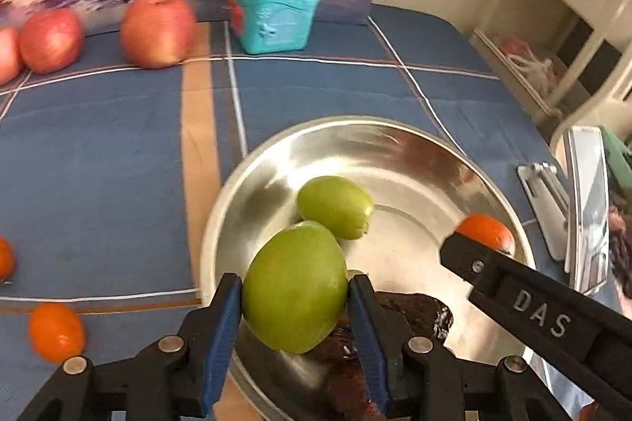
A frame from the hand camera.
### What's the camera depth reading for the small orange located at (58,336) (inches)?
5.2 inches, roughly.

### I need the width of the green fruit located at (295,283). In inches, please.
Just about 1.4 inches.

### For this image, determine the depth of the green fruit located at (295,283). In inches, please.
Estimated at 4.0 inches.

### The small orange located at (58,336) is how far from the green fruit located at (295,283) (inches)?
Close to 5.5 inches.

